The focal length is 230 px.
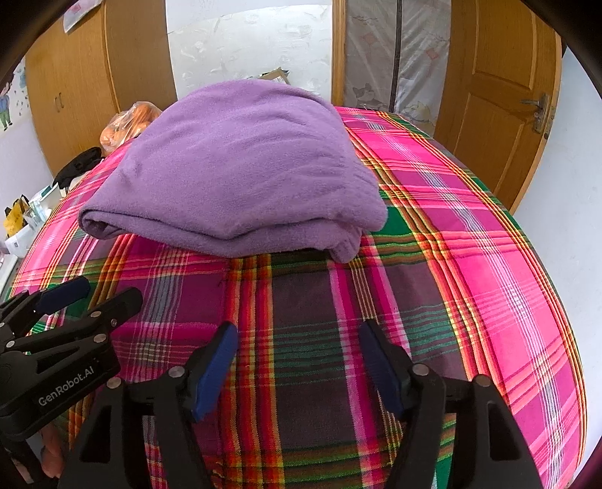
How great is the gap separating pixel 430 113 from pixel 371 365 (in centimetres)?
188.8

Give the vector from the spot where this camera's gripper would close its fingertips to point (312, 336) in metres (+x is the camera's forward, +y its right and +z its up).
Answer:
(-0.005, 0.006, -0.004)

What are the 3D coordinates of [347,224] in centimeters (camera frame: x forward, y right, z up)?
(12.5, 2.7, 2.2)

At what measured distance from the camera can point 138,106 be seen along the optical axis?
517 millimetres

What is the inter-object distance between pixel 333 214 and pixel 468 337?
0.118 metres

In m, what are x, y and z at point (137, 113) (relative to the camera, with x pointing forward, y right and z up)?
(0.522, -0.558, 0.524)

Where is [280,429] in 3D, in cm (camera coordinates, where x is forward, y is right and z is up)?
(9.2, -0.9, -8.1)

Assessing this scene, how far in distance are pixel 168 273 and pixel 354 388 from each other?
0.480 feet

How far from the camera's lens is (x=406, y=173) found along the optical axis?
0.244 metres

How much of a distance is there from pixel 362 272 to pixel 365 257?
1.4 cm

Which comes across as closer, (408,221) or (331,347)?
(331,347)

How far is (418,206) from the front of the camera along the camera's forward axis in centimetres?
20.0

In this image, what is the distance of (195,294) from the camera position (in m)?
0.142

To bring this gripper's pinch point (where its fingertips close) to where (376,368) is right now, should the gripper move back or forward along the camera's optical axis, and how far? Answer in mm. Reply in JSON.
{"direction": "back", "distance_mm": 40}

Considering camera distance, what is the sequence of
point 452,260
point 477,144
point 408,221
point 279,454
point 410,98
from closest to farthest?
point 279,454
point 452,260
point 408,221
point 477,144
point 410,98

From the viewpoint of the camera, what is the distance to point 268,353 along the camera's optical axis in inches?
4.67

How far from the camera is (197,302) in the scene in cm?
13.9

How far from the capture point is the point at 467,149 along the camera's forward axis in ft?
3.082

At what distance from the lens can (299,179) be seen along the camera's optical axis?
12.0cm

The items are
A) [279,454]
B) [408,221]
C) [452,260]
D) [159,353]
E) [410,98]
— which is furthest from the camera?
[410,98]

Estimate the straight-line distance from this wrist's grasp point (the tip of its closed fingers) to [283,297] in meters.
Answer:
0.023

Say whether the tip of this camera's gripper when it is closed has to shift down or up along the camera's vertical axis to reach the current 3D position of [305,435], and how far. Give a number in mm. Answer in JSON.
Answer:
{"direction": "down", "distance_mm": 47}

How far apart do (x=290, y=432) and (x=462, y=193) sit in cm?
29.9

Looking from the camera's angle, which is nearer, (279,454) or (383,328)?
(279,454)

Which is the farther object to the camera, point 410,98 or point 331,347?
point 410,98

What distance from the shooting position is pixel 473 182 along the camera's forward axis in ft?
0.807

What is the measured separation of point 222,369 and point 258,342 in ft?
0.115
